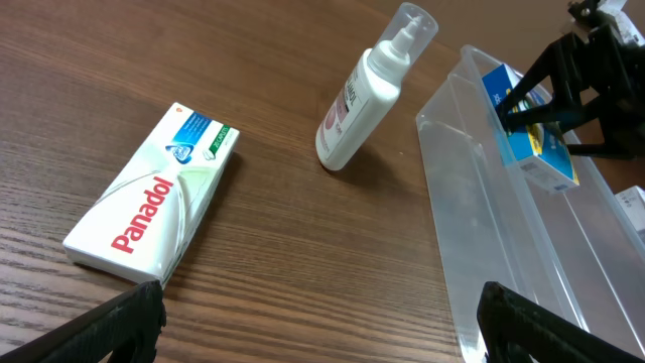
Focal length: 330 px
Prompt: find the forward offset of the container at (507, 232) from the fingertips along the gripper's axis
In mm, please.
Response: 127 mm

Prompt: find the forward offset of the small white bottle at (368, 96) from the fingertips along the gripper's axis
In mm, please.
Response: 166 mm

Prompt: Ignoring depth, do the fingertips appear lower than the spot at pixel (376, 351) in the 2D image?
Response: No

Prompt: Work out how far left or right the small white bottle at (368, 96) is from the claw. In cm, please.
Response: 3.2 cm to the right

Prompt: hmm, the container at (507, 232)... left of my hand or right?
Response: Right

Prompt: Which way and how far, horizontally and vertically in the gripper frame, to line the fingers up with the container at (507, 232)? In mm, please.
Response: 135 mm to the right, then 66 mm down

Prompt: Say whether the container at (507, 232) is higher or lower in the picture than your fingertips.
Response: Higher

